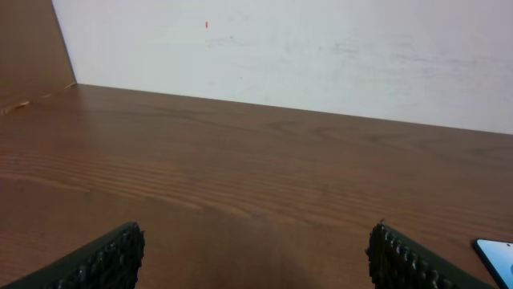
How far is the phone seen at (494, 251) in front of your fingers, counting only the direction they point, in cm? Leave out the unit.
13.9

